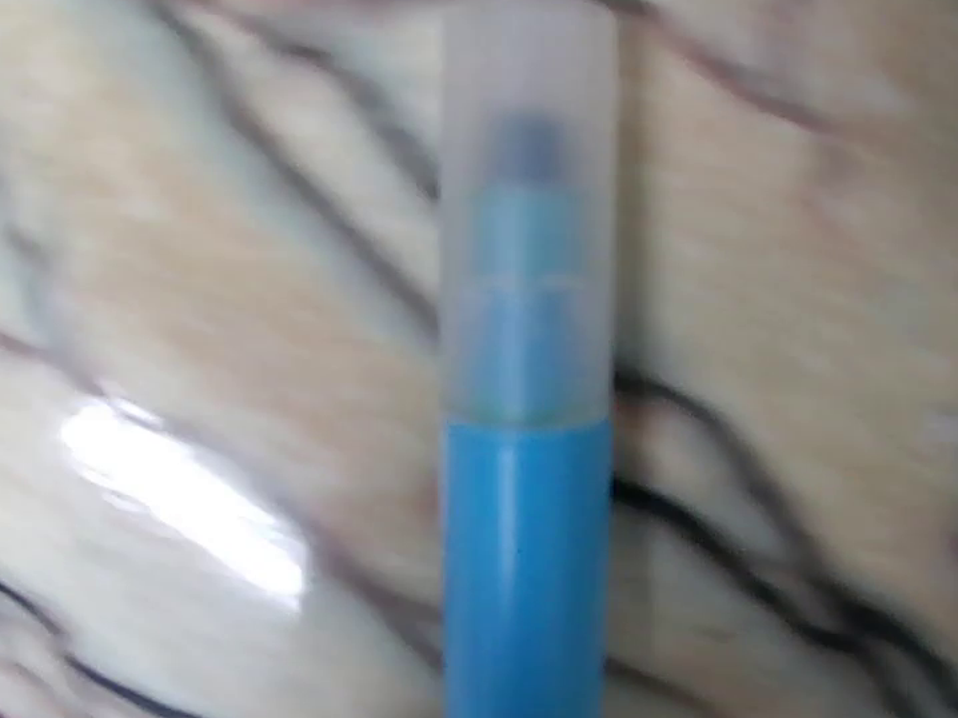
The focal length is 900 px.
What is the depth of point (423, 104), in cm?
8.3
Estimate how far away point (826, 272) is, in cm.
8.5
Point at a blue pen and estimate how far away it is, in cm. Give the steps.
Position in the image: (534, 68)
Edges: (444, 513), (608, 516)
Size in pixels = √((608 − 444)² + (516 − 513)²) = 164 px
Actual size ≈ 1.4 cm
Distance from the camera = focal length × actual size ÷ size in pixels = 900 × 1.4 ÷ 164 = 7.7 cm
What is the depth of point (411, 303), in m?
0.09
